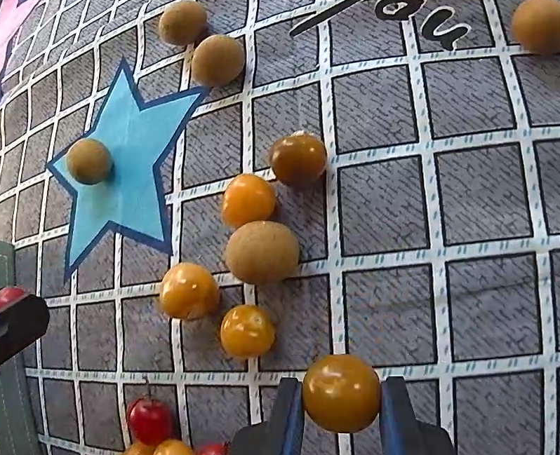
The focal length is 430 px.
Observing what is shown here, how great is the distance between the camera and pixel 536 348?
5.11 inches

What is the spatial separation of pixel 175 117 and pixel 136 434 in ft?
0.520

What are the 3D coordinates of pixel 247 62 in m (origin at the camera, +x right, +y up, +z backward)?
(-0.018, 0.084, -0.210)

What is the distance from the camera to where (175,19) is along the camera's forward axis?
212mm

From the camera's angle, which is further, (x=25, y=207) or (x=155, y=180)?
(x=25, y=207)

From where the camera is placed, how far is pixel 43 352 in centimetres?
23.5

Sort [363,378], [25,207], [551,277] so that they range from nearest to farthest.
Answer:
[363,378] < [551,277] < [25,207]

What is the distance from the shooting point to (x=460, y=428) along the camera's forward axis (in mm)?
135

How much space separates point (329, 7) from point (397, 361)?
6.58 inches

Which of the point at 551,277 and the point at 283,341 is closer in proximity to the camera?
the point at 551,277

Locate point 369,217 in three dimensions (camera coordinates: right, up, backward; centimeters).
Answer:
(3.5, 0.4, -16.5)

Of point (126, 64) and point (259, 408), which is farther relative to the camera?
point (126, 64)

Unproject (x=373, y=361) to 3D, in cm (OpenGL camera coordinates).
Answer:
(3.5, -5.0, -15.3)

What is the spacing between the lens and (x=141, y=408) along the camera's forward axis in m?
0.175

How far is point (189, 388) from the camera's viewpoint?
18.6cm

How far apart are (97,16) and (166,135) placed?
159 mm

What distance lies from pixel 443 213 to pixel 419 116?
0.042 meters

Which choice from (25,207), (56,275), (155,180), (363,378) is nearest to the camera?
(363,378)

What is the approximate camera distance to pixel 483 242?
14.5 centimetres

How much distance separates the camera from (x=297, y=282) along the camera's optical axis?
0.173 m

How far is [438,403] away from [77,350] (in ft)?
0.634

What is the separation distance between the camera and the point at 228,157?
0.661 feet

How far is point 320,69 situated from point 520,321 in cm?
13.7
